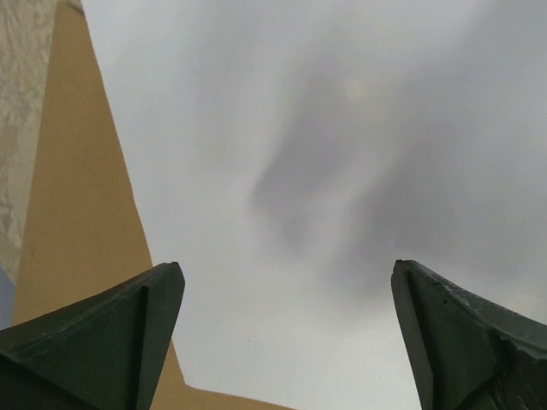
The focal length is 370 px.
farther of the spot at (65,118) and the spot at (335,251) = the spot at (65,118)
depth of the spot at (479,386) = 78 millimetres
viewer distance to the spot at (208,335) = 254 millimetres
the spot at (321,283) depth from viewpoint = 202 millimetres
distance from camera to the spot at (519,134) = 138 millimetres
